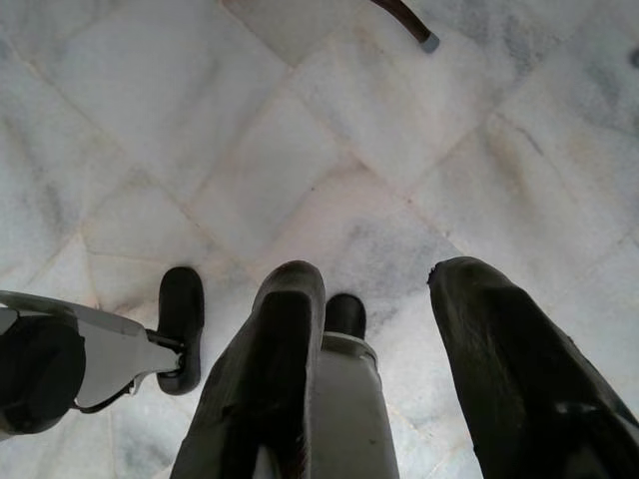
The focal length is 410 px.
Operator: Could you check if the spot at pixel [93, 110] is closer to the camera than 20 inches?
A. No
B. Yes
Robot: A
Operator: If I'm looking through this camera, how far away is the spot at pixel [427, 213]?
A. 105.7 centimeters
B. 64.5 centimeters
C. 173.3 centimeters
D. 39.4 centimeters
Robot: B
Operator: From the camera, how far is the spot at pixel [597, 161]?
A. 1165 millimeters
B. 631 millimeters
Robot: B
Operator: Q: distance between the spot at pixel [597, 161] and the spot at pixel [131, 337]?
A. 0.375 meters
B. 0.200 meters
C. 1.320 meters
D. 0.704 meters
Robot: D
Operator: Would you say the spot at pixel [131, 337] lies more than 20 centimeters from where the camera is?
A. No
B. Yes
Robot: B
